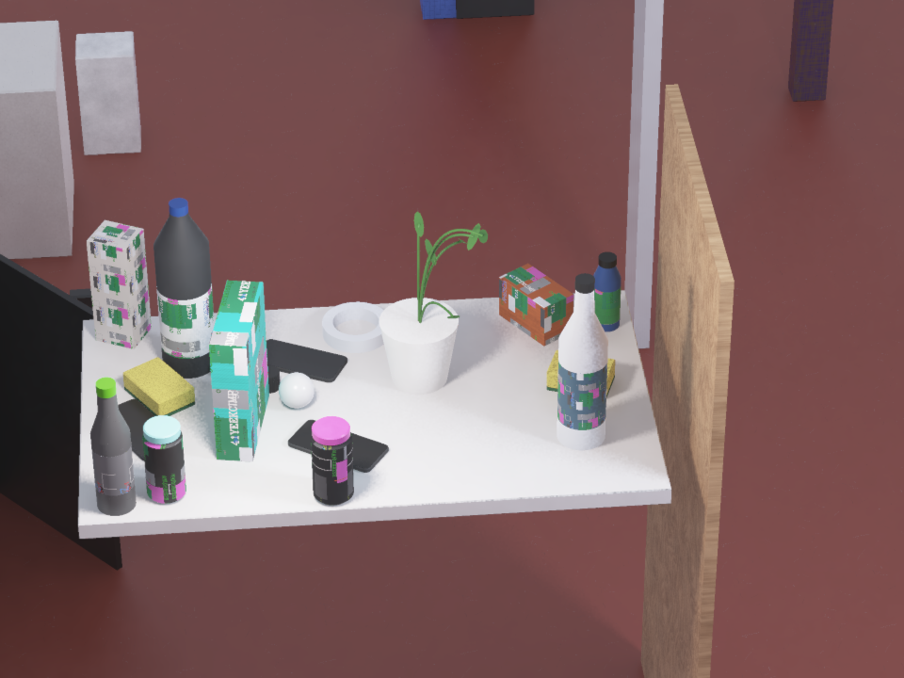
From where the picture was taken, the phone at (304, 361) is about 4.82 m away.
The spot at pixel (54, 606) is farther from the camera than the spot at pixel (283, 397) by 0.93 m.
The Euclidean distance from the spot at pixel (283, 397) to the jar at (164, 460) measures 0.29 m.
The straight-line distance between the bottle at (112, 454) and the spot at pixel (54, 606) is 1.26 m.
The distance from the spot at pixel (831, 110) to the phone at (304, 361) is 2.58 m.
